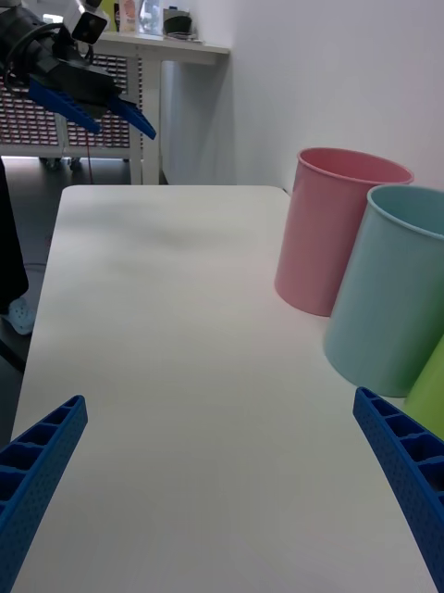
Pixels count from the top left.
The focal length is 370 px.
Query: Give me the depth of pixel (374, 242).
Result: 392 mm
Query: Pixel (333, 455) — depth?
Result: 386 mm
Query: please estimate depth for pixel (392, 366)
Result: 431 mm
